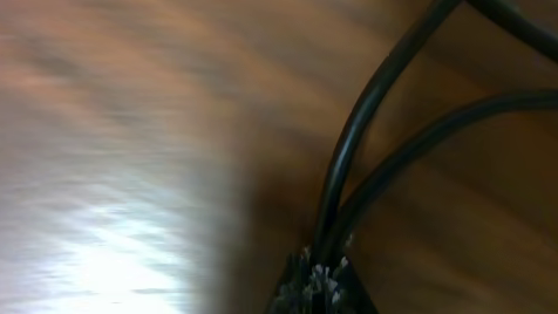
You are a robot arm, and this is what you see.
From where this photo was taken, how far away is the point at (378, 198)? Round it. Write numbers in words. four inches
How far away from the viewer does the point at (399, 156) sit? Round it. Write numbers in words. four inches
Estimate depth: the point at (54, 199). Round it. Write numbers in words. four inches
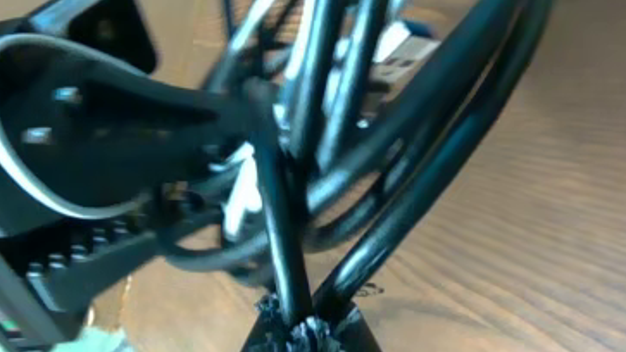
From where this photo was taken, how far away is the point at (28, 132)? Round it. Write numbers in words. six inches
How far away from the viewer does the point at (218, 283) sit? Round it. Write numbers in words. twenty-four inches
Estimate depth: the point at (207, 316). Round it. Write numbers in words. twenty-four inches
